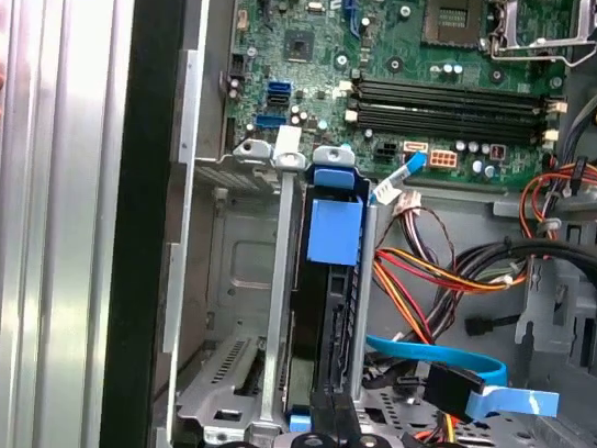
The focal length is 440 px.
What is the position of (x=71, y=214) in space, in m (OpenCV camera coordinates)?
(-0.180, -0.007, 0.347)

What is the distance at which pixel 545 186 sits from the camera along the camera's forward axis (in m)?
0.314

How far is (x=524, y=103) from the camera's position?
0.311m

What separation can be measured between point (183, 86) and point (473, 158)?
0.738ft

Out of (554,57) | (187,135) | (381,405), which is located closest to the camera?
(187,135)

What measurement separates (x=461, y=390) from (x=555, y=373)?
20.8 centimetres

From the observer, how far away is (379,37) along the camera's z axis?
12.63 inches

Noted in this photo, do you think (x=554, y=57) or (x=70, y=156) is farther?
(x=70, y=156)

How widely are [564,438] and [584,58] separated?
24.4 centimetres

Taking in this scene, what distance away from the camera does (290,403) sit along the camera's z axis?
18.5 centimetres

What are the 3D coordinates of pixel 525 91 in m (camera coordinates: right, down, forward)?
(0.166, -0.097, 0.317)

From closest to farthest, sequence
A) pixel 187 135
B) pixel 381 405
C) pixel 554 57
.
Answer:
1. pixel 187 135
2. pixel 381 405
3. pixel 554 57

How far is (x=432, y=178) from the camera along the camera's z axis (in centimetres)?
32.1

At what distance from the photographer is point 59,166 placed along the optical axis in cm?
34.7

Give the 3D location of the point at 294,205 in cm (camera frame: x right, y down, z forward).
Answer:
(-0.2, -0.8, 18.7)

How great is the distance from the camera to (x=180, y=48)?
16.9 centimetres

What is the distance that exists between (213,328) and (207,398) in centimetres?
13.2

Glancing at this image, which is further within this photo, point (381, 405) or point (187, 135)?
point (381, 405)

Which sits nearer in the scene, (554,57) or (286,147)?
(286,147)

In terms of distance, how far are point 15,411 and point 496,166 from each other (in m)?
0.425

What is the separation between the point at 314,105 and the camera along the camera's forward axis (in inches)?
12.65

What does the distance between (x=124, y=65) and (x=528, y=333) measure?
353 millimetres

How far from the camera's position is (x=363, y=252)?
0.191 meters
